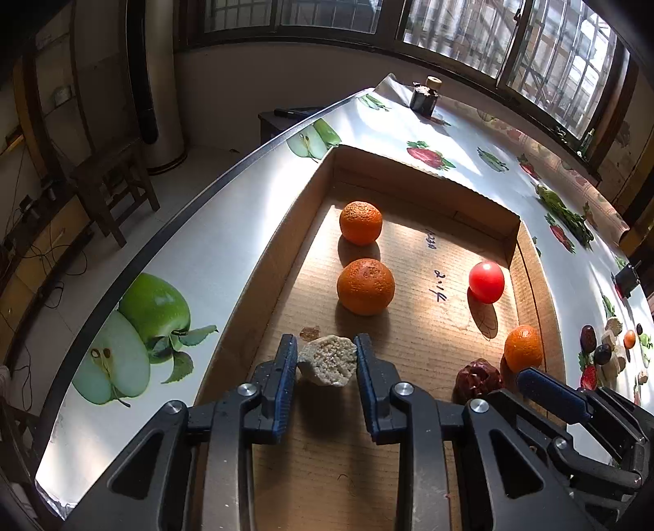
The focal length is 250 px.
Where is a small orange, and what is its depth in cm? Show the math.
Location: (366, 284)
Opposite edges: (349, 310), (382, 263)
Apparent size = √((382 - 349)² + (310 - 263)²) = 57 px
Physical size ≈ 3.3 cm
Distance = focal length · physical size / apparent size = 250 · 3.3 / 57 = 14.5 cm
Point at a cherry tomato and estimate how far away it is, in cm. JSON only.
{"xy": [484, 279], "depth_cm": 15.4}
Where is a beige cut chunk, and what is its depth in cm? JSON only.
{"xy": [328, 360], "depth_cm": 10.9}
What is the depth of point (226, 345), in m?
0.101
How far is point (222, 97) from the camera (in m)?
1.201
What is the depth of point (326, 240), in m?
0.182
